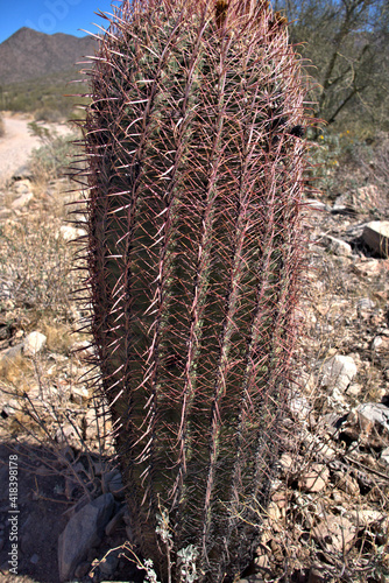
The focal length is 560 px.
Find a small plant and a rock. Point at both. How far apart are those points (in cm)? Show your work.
Small plant: pixel (51, 153), depth ≈ 465.0 cm
Rock: pixel (334, 533), depth ≈ 122.8 cm
Difference across the image ≈ 222.7 cm
Depth difference = 465.0 - 122.8 = 342.2 cm
Distance = √(difference across the image² + depth difference²) = √(222.7² + 342.2²) = 408.3 cm
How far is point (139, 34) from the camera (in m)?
0.903
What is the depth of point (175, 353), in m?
0.975
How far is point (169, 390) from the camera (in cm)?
99.7
